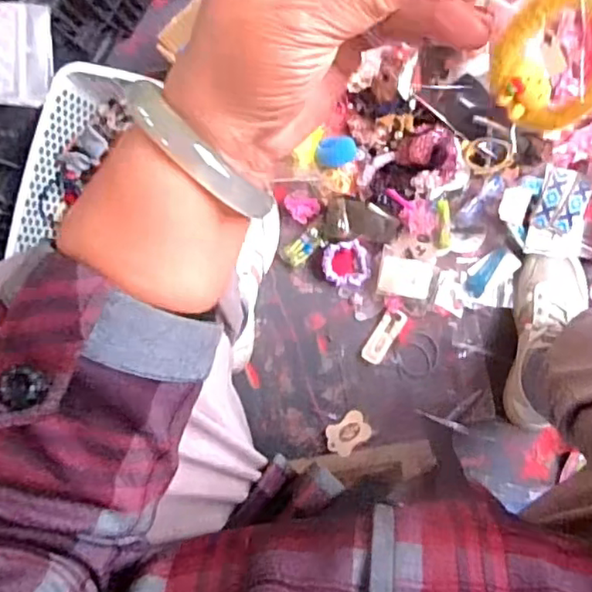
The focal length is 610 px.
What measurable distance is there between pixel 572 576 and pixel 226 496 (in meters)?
0.227

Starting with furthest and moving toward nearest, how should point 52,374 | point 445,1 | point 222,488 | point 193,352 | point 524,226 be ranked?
point 524,226
point 222,488
point 193,352
point 52,374
point 445,1

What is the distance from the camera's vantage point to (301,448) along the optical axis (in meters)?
0.821

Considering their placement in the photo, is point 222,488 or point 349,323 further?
point 349,323

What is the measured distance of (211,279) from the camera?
0.281 meters

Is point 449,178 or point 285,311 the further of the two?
point 285,311

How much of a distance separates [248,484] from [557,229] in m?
0.499

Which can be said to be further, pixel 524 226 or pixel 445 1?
pixel 524 226

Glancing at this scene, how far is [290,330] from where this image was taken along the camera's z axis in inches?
32.08

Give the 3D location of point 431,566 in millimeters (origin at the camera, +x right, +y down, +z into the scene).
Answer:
(60, 118, 265)

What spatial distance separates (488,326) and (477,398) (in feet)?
0.316

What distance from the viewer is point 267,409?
0.827 meters

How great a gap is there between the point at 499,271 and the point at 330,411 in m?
0.289

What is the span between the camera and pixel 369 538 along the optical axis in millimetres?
282

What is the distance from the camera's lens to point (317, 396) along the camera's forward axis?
81.5 cm

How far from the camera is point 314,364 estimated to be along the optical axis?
2.671 ft

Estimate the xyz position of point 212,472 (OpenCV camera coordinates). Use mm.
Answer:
(-52, 114, 411)

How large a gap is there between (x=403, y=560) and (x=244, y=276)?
0.504m

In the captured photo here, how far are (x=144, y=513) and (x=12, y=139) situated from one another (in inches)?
21.65

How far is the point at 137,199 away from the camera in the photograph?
9.85 inches

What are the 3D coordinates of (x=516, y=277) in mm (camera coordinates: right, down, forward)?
(292, -24, 775)

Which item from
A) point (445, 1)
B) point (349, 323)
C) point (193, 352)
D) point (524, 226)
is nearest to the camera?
point (445, 1)

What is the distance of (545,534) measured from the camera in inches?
11.37
